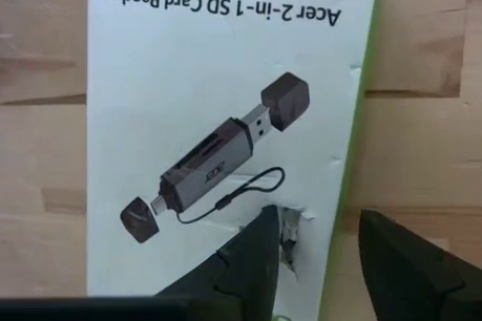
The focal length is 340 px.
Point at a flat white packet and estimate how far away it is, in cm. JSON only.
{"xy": [201, 119], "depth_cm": 9.9}
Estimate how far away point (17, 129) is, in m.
0.13
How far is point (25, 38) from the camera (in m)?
0.12
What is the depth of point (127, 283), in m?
0.12
